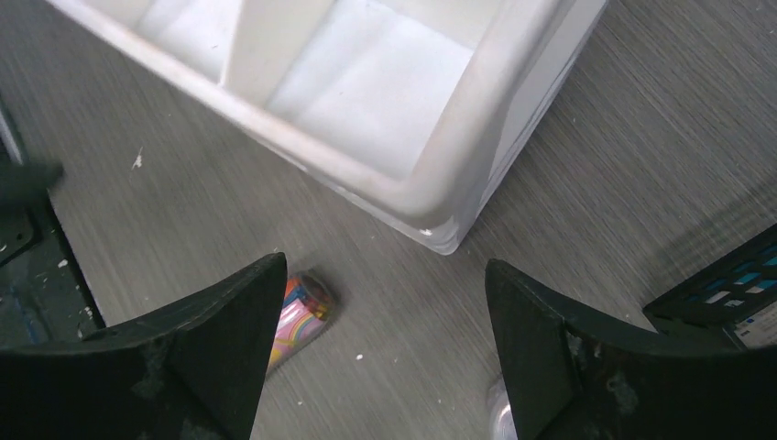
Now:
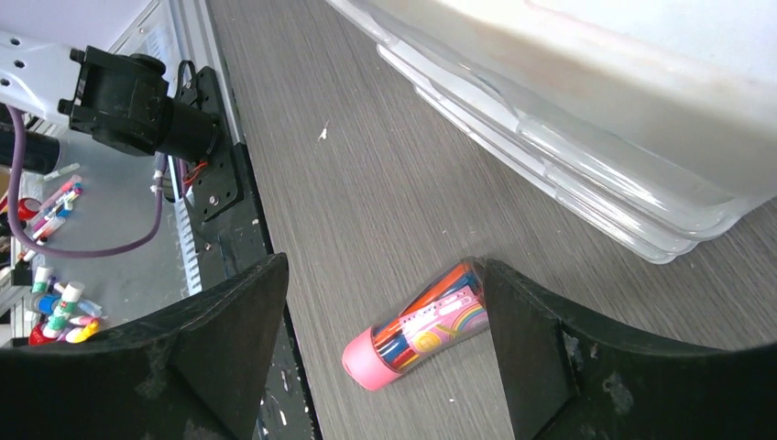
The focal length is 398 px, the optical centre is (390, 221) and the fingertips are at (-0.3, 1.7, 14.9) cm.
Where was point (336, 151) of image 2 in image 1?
[155, 179]
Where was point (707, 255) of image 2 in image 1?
[475, 240]
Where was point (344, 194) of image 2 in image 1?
[170, 224]
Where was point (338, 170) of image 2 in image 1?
[159, 199]
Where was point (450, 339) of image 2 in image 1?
[289, 349]
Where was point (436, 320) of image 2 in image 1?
[277, 333]
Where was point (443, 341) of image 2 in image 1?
[284, 352]
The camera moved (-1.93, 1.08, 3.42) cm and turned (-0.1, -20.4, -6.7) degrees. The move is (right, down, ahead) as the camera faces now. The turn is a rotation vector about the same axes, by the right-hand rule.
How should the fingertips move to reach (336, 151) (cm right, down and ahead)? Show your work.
Match in image 1: (155, 179)
Lens distortion: small
Without the rotation = (155, 179) rotated by (0.1, 20.4, 6.7) degrees = (324, 167)
Shift in y = 167 - 151 = 16 px
Pixels from centre = 167 - 221 = -54 px
Depth = (focal length * move down - pixels from centre * move ahead) / shift = (398 * 1.08 - (-54) * 3.42) / 16 = (429.84 - (-184.68)) / 16 = 614.52 / 16 = 38.4 cm
Right of the camera = (x - centre x) * depth / focal length = (336 - 390) * 38.4 / 398 = -5.2 cm
Down from the camera = (y - centre y) * depth / focal length = (151 - 221) * 38.4 / 398 = -6.8 cm
Offset = (right, down, depth) - fingertips = (-5.2, -6.8, 38.4) - (-0.3, 1.7, 14.9) = (-4.9, -8.5, 23.5) cm
Between the fingers? no
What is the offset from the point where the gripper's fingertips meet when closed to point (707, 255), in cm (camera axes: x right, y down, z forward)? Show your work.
Match in image 1: (475, 240)
Lens distortion: small
Without the rotation = (475, 240) rotated by (0.1, 20.4, 6.7) degrees = (639, 263)
Shift in x = 639 - 707 = -68 px
Pixels from centre = 639 - 390 = 249 px
Depth = (focal length * move right - pixels from centre * move ahead) / shift = (398 * (-1.93) - 249 * 3.42) / (-68) = (-768.14 - 851.58) / (-68) = -1619.72 / (-68) = 23.8 cm
Right of the camera ~ 19.3 cm
Down from the camera ~ 2.1 cm
Offset = (right, down, depth) - fingertips = (19.3, 2.1, 23.8) - (-0.3, 1.7, 14.9) = (19.6, 0.4, 8.9) cm
Between the fingers? no
